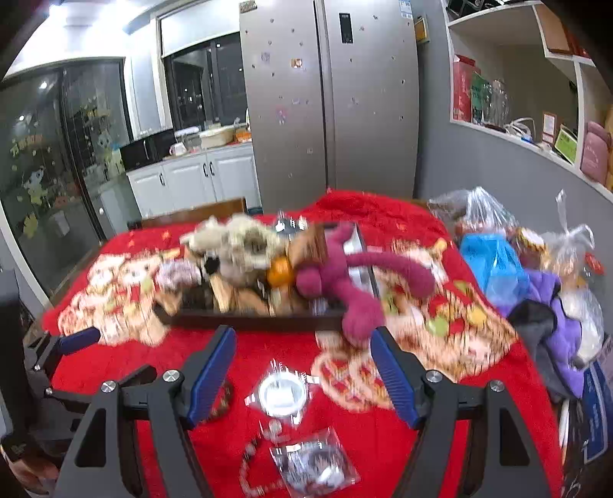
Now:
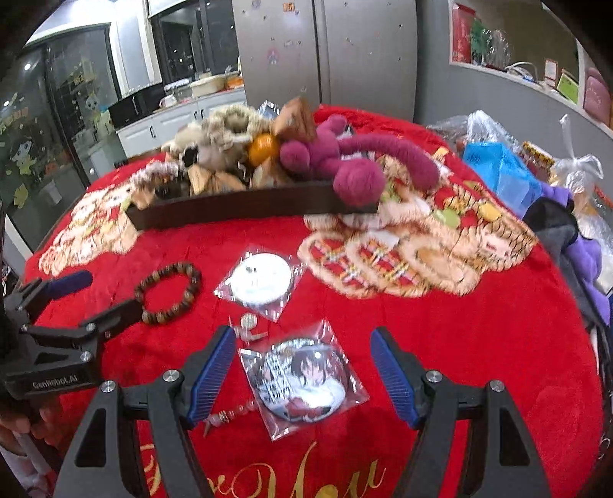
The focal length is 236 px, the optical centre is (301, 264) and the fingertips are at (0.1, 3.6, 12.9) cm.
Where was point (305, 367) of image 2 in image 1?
[317, 461]
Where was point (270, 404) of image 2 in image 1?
[294, 484]
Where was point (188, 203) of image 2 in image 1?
[215, 318]
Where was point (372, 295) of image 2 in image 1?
[367, 409]
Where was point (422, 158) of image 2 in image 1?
[420, 270]
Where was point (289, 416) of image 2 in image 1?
[307, 491]
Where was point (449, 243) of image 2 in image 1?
[436, 353]
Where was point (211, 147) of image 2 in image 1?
[233, 266]
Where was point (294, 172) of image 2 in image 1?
[308, 298]
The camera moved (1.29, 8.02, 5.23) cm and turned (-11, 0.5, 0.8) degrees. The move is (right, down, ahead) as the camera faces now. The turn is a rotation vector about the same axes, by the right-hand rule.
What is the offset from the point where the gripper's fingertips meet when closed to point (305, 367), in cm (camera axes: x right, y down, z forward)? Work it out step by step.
In image 1: (317, 461)
Lens distortion: too large to triangulate
Depth ~ 13.4 cm
Right of the camera ~ 0.2 cm
Down from the camera ~ 6.3 cm
Offset = (right, down, depth) - fingertips = (0.2, 6.3, 13.4) - (0.1, 3.6, 12.9) = (0.1, 2.7, 0.5) cm
Between the fingers? no
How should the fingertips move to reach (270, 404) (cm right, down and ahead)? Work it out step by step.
In image 1: (294, 484)
Lens distortion: too large to triangulate
Depth ~ 11.9 cm
Right of the camera ~ -1.8 cm
Down from the camera ~ 8.1 cm
Offset = (right, down, depth) - fingertips = (-1.8, 8.1, 11.9) - (0.1, 3.6, 12.9) = (-1.9, 4.5, -1.0) cm
Between the fingers? no
